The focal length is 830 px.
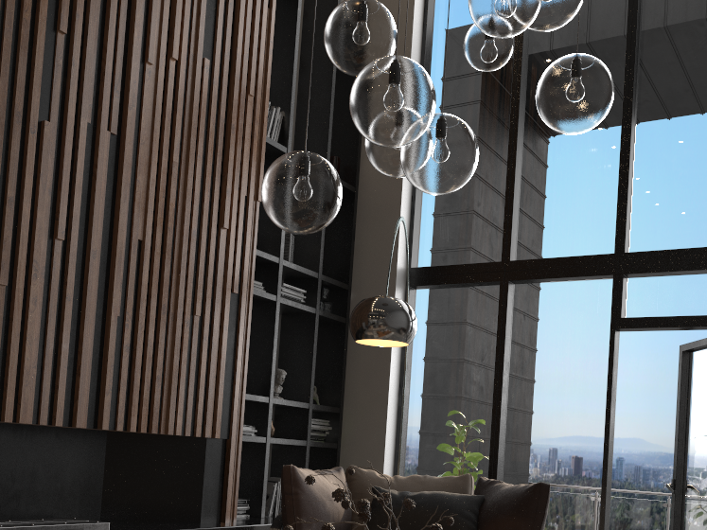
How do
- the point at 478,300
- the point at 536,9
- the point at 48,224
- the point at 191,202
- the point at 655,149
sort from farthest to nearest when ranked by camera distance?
1. the point at 478,300
2. the point at 655,149
3. the point at 191,202
4. the point at 48,224
5. the point at 536,9

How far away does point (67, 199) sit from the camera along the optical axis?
4.37 m

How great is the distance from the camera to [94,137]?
4.60 m

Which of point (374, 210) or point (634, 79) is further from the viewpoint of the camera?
point (374, 210)

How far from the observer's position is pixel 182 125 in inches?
204

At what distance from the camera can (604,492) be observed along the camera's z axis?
223 inches

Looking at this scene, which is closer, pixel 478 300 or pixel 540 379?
pixel 540 379

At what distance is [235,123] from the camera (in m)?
5.55

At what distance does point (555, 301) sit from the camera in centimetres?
630

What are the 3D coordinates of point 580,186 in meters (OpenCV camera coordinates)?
(1.69, -0.56, 6.41)

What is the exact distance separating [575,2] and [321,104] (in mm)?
4552

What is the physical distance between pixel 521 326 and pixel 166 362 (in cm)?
284

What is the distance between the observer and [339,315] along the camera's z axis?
273 inches

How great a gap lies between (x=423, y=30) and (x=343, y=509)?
14.5 ft

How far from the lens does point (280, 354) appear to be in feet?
21.7

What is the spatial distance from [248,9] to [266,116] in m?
0.66

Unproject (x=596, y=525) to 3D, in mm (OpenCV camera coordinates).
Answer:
(1745, 1847, 5719)

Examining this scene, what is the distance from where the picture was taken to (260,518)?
572 cm

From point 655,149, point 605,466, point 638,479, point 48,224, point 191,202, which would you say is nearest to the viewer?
point 48,224

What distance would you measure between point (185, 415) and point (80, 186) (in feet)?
4.79

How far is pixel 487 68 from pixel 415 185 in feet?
1.87

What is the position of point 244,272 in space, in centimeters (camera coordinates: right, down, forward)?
(-72, 5, 555)
